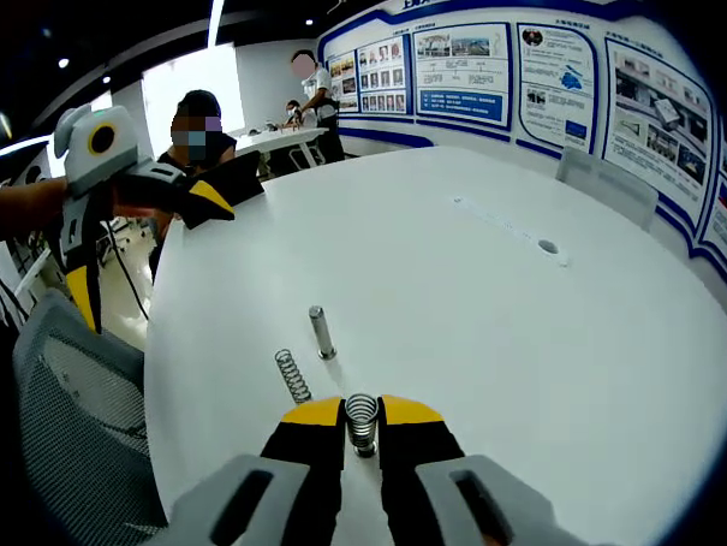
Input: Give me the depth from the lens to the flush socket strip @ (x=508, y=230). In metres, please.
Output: 0.394 m.
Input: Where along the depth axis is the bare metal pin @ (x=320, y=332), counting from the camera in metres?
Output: 0.202 m.
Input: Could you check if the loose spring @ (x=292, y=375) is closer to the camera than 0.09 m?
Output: No.
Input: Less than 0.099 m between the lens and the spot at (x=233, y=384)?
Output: No.
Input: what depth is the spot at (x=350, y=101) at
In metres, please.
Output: 3.416 m.
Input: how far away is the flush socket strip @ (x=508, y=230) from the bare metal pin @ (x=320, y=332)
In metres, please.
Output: 0.373 m.
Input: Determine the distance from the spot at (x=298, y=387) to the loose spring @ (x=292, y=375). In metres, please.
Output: 0.014 m.
